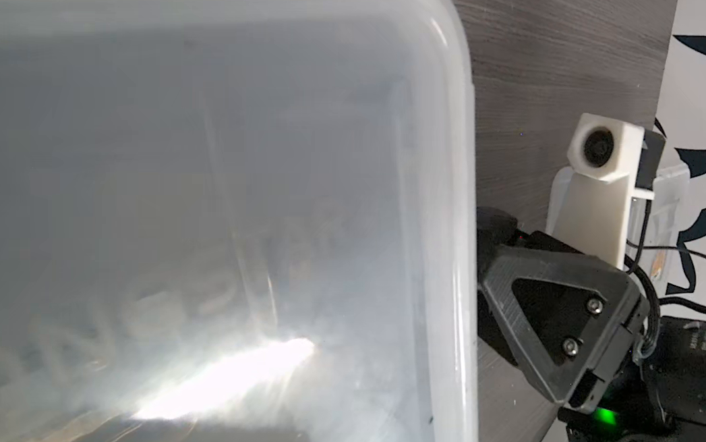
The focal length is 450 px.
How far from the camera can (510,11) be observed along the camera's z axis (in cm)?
27.3

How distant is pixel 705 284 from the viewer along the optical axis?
0.546 metres

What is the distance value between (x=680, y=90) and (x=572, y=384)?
555 millimetres

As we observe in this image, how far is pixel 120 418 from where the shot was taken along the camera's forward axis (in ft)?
0.592

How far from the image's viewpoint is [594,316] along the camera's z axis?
0.177 metres

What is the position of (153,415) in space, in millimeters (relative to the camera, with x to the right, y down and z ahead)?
(-71, 67, 188)

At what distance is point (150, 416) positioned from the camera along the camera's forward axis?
18.7cm

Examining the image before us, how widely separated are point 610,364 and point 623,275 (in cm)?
4.2

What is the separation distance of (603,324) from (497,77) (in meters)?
0.165

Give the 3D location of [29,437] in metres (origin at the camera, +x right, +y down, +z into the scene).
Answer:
(-0.097, 0.063, 0.166)

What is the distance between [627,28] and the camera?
400 mm

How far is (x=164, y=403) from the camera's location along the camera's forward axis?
7.46 inches

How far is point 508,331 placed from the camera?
175mm

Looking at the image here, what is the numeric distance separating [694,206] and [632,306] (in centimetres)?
50.7

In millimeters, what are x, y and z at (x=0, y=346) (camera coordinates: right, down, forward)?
(-98, 34, 155)

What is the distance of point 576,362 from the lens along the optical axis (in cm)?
17.9

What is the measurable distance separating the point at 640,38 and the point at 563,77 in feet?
0.602

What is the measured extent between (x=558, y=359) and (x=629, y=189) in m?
0.088
